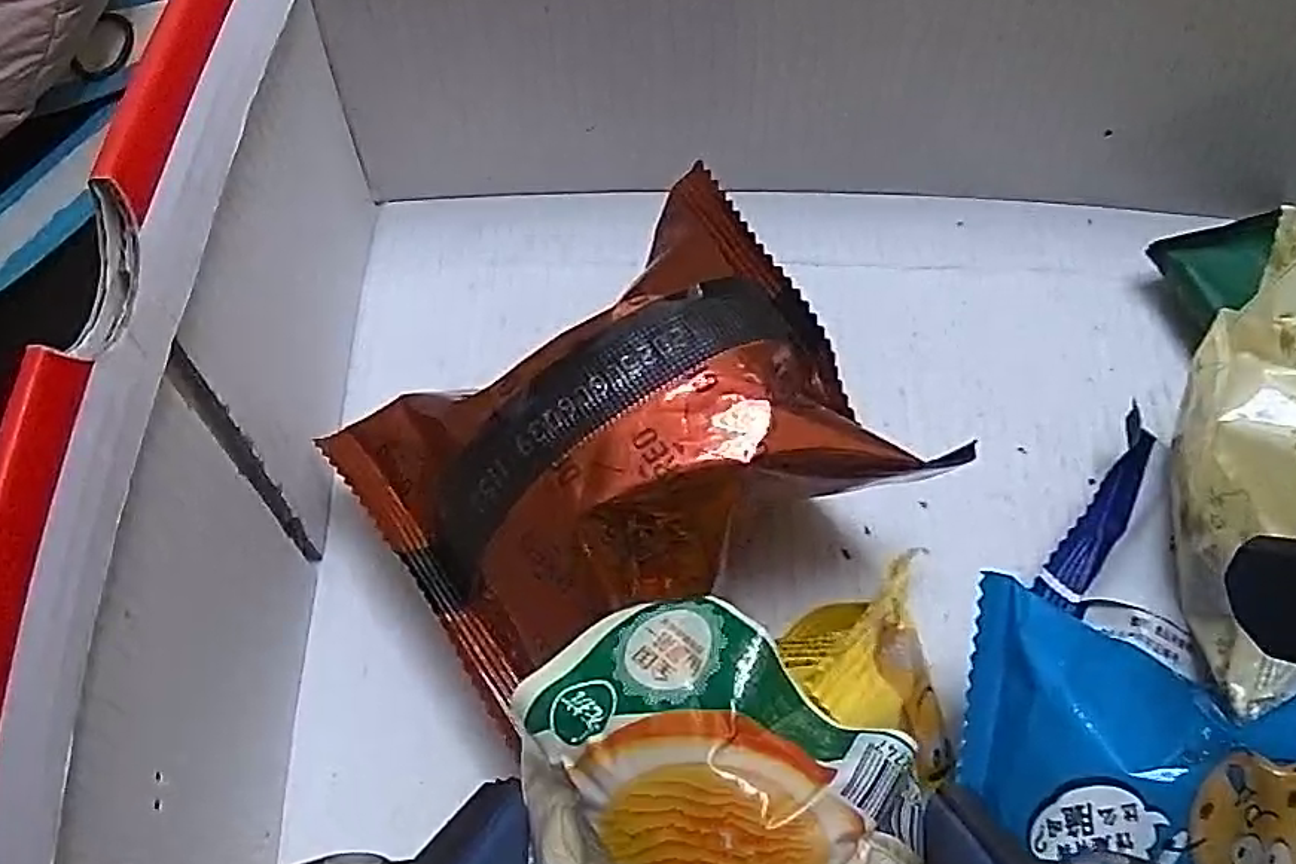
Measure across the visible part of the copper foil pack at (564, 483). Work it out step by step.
True size ≈ 8.3 cm
Edge pixels: (415, 578), (816, 323)
Apparent size = sqrt((816 - 415)^2 + (578 - 323)^2) = 475 px
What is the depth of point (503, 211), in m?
0.26
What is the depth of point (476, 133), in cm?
24.3
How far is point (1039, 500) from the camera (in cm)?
23.1
